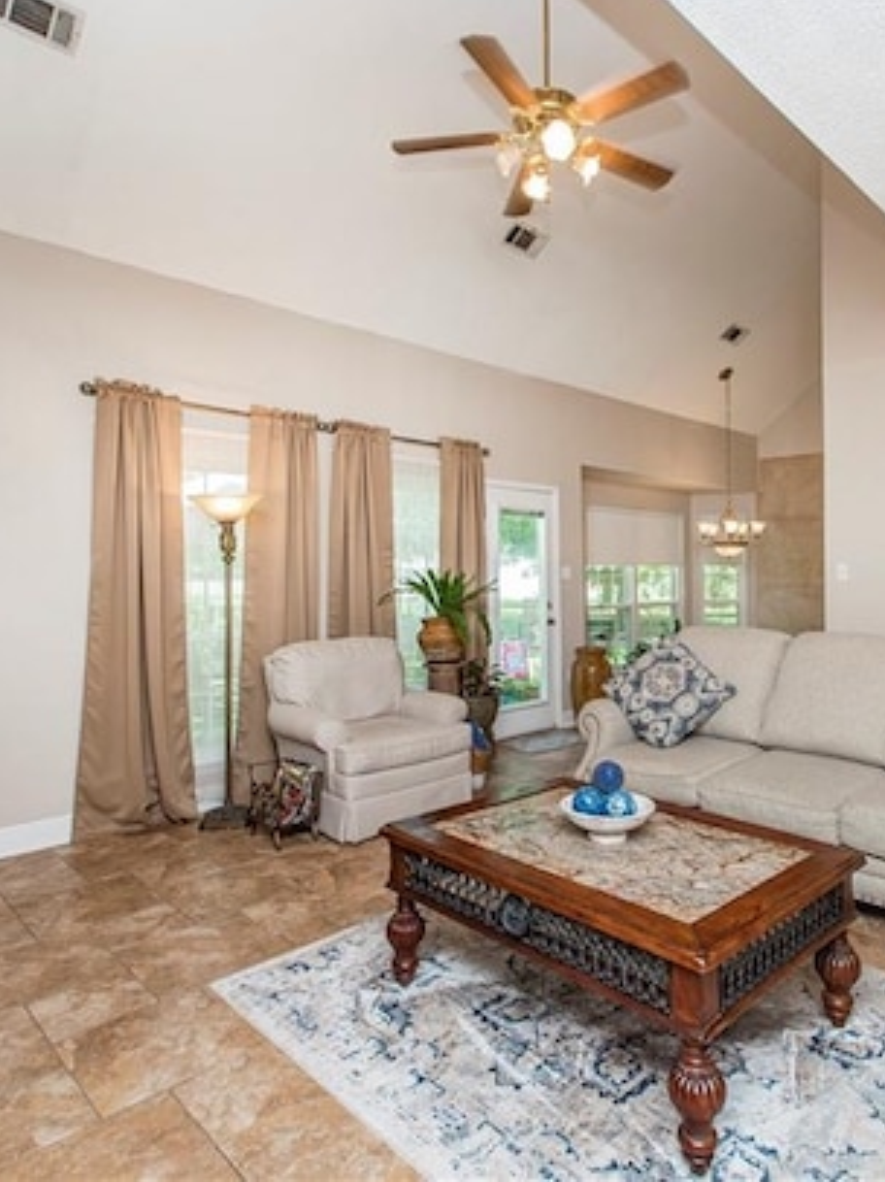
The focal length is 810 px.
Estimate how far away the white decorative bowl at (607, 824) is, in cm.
236.3
